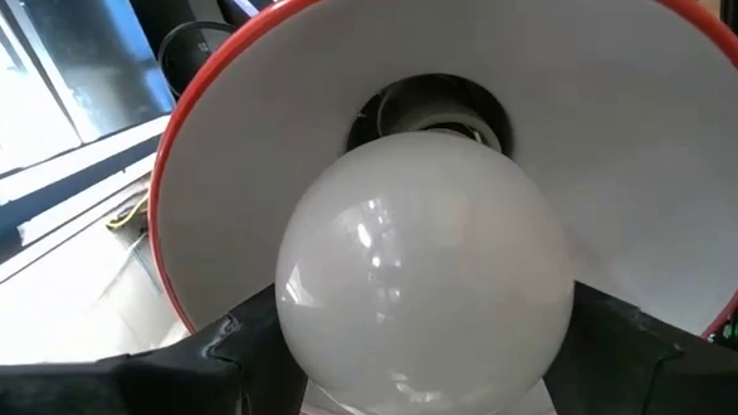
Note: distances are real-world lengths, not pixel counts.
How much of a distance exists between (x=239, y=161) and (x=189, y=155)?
0.043 ft

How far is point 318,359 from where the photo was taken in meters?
0.071

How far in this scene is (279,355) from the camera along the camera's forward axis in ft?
0.243

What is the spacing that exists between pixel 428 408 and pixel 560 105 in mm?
78

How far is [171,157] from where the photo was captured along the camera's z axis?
0.110 meters

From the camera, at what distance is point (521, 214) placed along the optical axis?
0.071 m

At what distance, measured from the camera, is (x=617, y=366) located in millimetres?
64

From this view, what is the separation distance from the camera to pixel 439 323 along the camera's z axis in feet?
0.212

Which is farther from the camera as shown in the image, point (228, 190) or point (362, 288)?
point (228, 190)

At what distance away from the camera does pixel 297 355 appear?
0.075 metres

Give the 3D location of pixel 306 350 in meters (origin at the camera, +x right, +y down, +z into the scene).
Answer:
(-0.011, 0.025, 0.072)

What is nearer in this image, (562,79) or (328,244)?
(328,244)

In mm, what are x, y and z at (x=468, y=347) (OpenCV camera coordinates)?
(16, 23, 65)

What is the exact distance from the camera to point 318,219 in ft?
0.245

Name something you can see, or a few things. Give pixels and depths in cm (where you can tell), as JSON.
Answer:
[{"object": "red lamp shade", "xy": [626, 145]}, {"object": "lightbulb", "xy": [426, 282], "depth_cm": 6.5}]

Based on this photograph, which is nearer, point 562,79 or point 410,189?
point 410,189

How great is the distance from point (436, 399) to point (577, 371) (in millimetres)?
30

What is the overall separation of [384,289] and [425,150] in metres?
0.027
